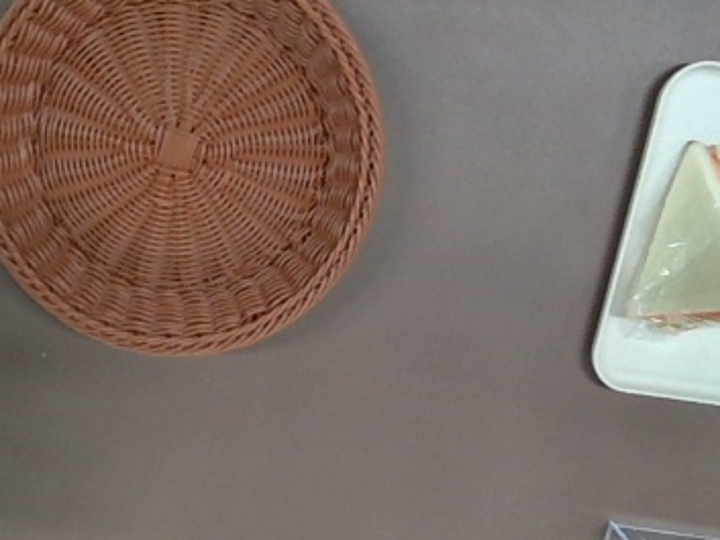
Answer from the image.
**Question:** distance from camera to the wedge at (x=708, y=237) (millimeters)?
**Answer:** Roughly 648 millimetres

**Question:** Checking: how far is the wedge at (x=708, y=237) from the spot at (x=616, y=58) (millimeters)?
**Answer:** Roughly 157 millimetres

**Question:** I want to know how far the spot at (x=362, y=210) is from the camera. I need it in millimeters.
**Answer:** Roughly 568 millimetres

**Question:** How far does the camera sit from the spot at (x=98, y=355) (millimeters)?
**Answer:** Roughly 626 millimetres

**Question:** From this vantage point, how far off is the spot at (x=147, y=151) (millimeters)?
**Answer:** Roughly 580 millimetres

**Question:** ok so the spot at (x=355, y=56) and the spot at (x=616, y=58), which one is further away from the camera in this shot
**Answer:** The spot at (x=616, y=58)

